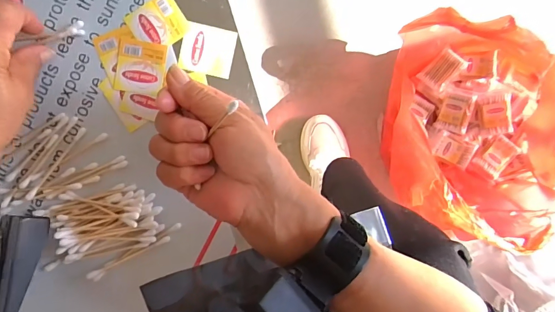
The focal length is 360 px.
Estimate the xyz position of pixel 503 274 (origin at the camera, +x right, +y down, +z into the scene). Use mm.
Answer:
(384, 201, 608)

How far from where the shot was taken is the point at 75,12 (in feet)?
0.973

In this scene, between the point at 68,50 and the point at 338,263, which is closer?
the point at 338,263

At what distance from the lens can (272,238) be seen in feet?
0.781

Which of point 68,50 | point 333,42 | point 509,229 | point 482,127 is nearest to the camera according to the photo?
point 68,50

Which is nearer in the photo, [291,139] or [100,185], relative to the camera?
[100,185]

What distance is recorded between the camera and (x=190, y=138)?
240 millimetres

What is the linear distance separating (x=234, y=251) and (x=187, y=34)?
7.43 inches

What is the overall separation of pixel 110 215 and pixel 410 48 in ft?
1.970

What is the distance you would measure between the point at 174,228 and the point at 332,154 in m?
0.455

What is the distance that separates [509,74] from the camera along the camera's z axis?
69.6 centimetres

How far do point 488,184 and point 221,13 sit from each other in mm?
605

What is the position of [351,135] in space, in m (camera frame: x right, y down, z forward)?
(0.160, -0.043, 0.770)

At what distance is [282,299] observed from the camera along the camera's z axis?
218 mm

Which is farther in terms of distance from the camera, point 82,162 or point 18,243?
point 82,162

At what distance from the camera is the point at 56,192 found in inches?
11.76

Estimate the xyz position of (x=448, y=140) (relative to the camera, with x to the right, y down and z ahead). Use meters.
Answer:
(0.321, -0.030, 0.671)

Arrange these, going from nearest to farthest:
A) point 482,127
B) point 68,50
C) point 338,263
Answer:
point 338,263
point 68,50
point 482,127

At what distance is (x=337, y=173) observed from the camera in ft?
1.959

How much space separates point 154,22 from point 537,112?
66.6cm

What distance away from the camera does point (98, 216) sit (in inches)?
11.48

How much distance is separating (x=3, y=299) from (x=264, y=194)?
0.190m

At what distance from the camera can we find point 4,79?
23.6 cm
